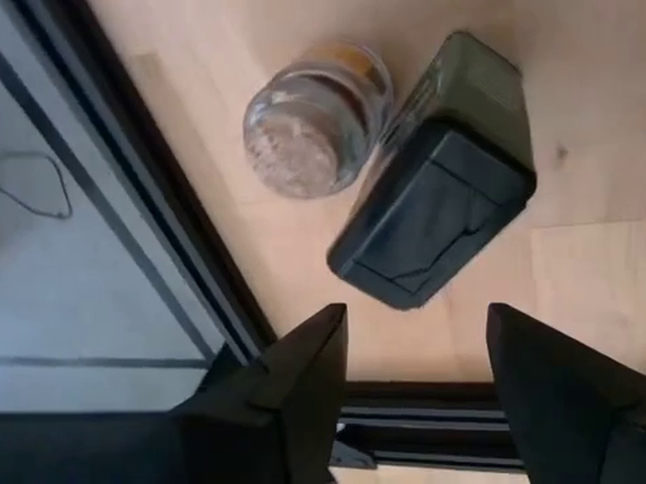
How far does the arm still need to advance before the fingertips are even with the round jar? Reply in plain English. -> The round jar is 3.3 cm ahead.
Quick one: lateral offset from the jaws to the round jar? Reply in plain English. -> From here, 2.9 cm to the left.
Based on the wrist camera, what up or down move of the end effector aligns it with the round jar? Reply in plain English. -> Move 4.8 cm up.
